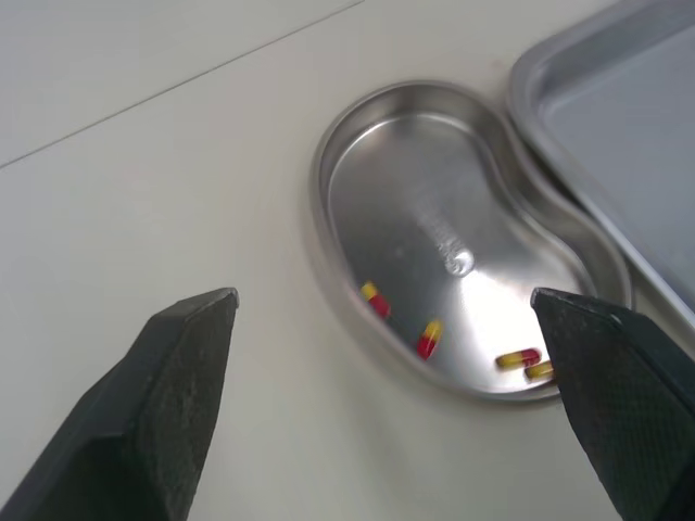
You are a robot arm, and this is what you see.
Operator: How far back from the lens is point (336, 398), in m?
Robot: 0.199
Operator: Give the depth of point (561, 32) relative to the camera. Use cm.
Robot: 24.8
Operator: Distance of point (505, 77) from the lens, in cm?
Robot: 26.6
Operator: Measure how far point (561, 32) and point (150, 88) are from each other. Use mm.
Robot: 264
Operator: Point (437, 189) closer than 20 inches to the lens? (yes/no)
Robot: Yes
